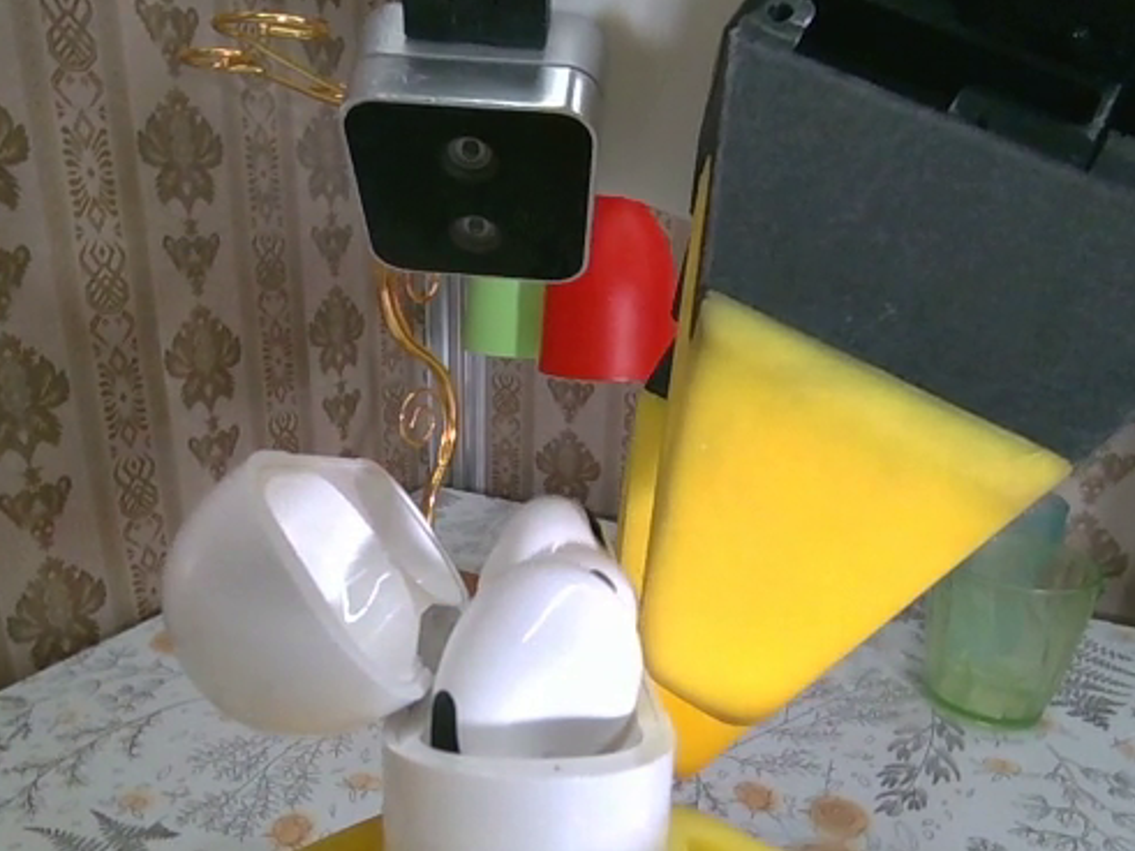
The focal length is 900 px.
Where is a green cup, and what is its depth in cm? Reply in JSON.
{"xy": [1006, 618], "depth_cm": 46.5}
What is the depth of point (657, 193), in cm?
15.9
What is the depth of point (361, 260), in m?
0.756
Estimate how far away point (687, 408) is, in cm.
8.4
